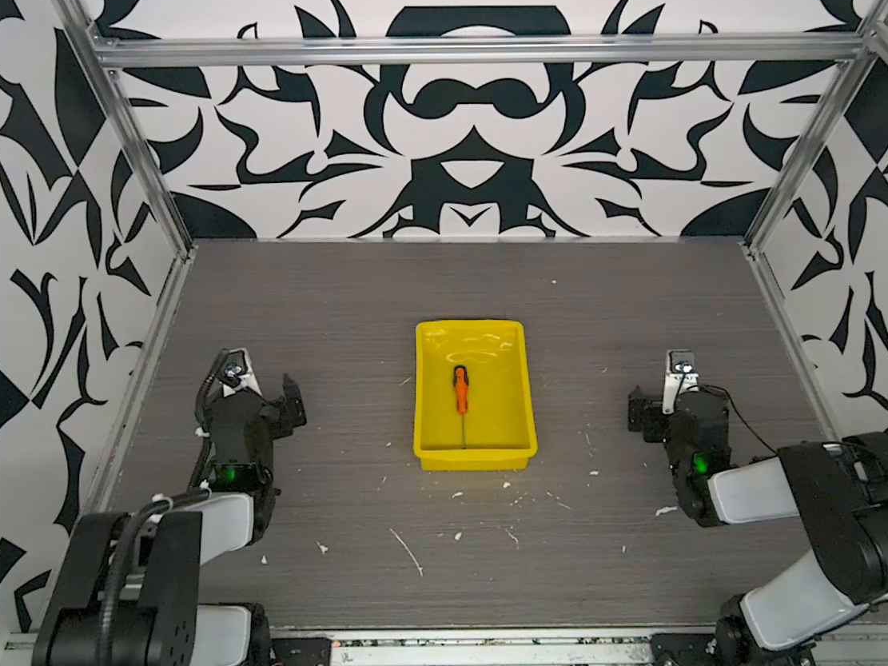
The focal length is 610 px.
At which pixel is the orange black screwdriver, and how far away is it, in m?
(460, 376), 1.005 m
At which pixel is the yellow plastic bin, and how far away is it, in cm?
(499, 436), 96.7 cm
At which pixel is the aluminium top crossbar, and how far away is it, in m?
(252, 51), 0.956 m
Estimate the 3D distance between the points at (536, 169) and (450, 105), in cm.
20.8
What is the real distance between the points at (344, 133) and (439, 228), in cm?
28.5
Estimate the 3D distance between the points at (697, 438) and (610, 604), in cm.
26.1
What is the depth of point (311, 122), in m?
1.073
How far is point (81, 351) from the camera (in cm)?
95.3
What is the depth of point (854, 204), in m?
0.994
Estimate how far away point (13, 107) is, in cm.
79.4
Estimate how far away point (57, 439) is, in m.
0.899
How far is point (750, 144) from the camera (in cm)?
111.8
